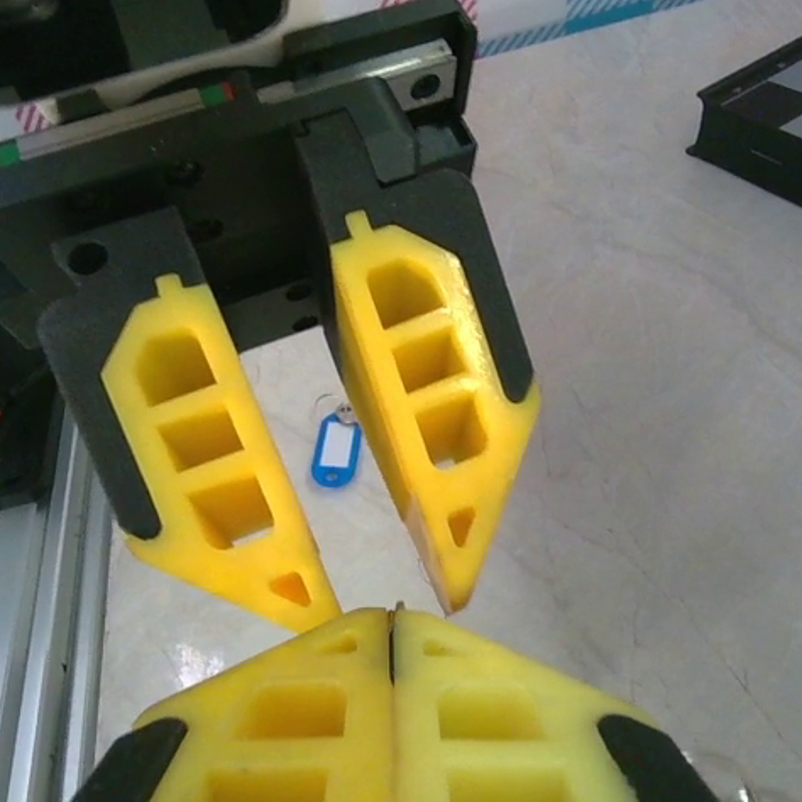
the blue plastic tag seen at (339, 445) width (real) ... 2.3 cm
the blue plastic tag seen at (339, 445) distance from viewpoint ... 34.1 cm
